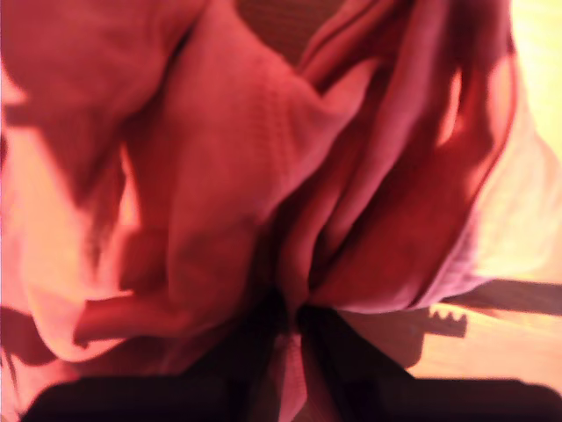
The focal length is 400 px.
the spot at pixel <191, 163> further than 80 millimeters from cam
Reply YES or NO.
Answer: YES
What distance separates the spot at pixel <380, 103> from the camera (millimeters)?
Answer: 107 millimeters
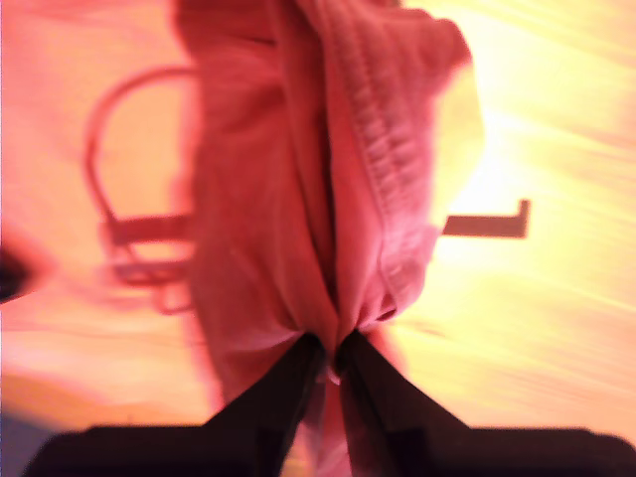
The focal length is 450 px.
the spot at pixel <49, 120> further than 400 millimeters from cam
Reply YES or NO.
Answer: NO
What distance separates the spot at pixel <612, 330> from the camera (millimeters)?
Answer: 217 millimeters
